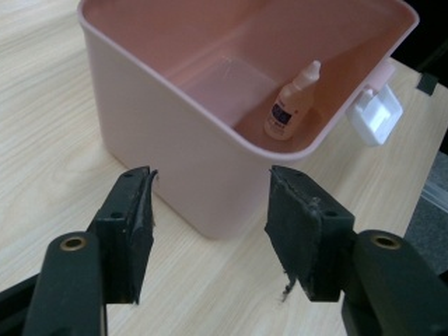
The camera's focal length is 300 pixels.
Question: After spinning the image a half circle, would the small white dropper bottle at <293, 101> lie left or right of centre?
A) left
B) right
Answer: A) left

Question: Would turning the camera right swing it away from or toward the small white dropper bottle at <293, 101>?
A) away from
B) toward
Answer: B) toward

